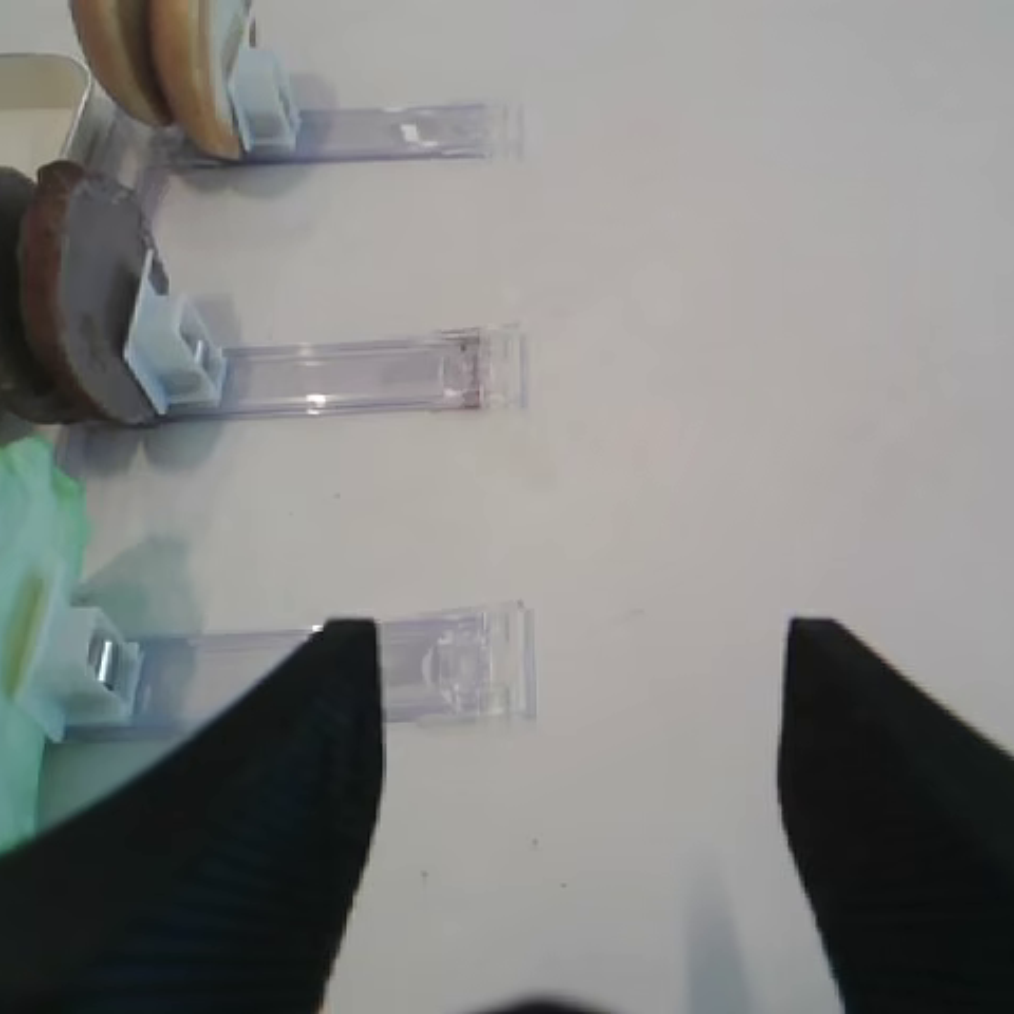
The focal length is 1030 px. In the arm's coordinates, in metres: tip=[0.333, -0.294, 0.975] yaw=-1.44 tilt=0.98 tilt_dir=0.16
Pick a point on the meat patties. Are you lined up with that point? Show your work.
Meat patties: pixel (34, 296)
Going straight down, the gripper lands at: (603, 971)
Offset right in the picture ≈ -0.173 m
Offset up in the picture ≈ 0.179 m
Picture right, in the arm's axes = (cos(yaw), sin(yaw)) = (cos(-1.44), sin(-1.44)) = (0.130, -0.991)
Picture up, in the arm's axes = (-sin(yaw), cos(yaw)) = (0.991, 0.130)
Move = offset right × picture right + offset up × picture up = -0.173 × (0.130, -0.991) + 0.179 × (0.991, 0.130) = (0.155, 0.195) m
New position = tip + move = (0.333, -0.294) + (0.155, 0.195) = (0.488, -0.099) m
Length of the move = √(0.155² + 0.195²) = 0.249 m
Lined up (within 0.02 m)? 0.249 ≥ 0.02, so no
